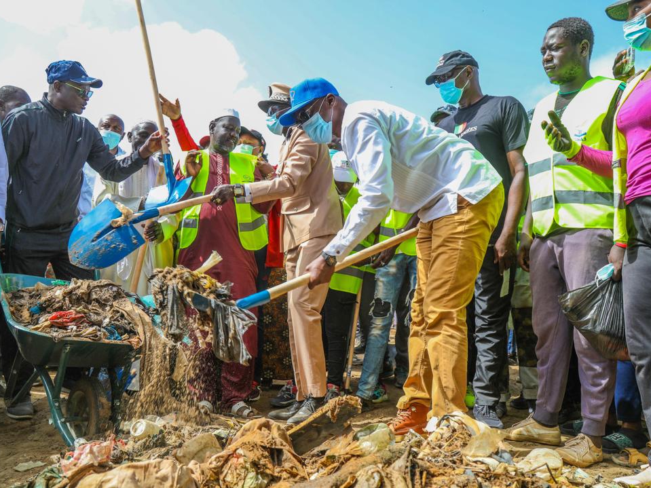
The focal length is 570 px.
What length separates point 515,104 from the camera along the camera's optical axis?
176 inches

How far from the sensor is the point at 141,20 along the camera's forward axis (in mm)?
5022

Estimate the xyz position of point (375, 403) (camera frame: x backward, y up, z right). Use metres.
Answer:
(-5.00, -1.40, 0.44)

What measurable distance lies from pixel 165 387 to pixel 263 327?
193 centimetres

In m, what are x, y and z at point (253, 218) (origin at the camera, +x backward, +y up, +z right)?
(-5.23, 0.24, -0.66)

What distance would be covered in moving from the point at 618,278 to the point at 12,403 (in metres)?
4.29

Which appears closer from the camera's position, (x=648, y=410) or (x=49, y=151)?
(x=648, y=410)

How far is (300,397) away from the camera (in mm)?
4438

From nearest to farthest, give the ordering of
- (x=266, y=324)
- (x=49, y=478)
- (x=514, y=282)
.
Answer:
(x=49, y=478)
(x=514, y=282)
(x=266, y=324)

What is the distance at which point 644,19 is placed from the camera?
2.92 m

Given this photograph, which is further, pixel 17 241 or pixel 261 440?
pixel 17 241

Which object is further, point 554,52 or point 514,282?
point 514,282

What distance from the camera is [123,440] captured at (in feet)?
10.6

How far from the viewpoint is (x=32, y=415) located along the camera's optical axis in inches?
176

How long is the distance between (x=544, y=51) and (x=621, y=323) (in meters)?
2.02

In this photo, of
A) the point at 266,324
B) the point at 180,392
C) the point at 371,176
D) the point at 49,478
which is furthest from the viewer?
the point at 266,324

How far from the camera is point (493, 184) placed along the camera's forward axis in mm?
3414

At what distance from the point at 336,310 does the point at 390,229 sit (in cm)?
92

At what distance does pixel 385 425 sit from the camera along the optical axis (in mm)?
2905

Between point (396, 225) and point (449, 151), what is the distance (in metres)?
1.87

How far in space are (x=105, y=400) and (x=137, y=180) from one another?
11.7 ft

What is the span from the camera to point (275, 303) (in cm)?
563

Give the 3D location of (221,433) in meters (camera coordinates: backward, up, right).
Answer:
(-3.21, -1.06, -0.58)
